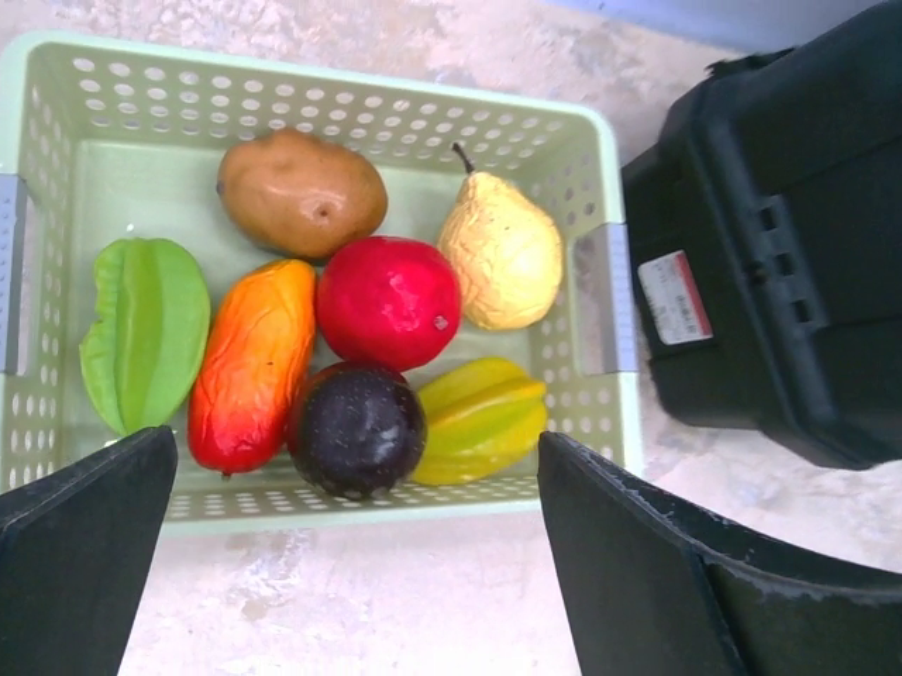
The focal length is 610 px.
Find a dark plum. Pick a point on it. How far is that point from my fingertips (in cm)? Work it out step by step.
Where the fingertips would meet: pixel (353, 441), depth ≈ 14.8 cm
Dark plum: pixel (357, 430), depth ≈ 26.6 cm
Forward = object depth − fingertip depth = 26.6 − 14.8 = 11.8 cm
Right of the fingertips ≈ -0.4 cm
Down from the fingertips ≈ 1.5 cm
Straight-line distance = √(forward² + right² + down²) = √(11.8² + (-0.4)² + 1.5²) = 11.9 cm
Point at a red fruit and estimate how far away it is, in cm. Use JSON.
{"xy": [386, 302], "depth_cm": 28.8}
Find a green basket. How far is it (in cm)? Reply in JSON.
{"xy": [300, 502], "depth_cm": 28.1}
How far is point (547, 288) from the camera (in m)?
0.327
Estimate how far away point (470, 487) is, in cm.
31.3
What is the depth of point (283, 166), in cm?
30.7
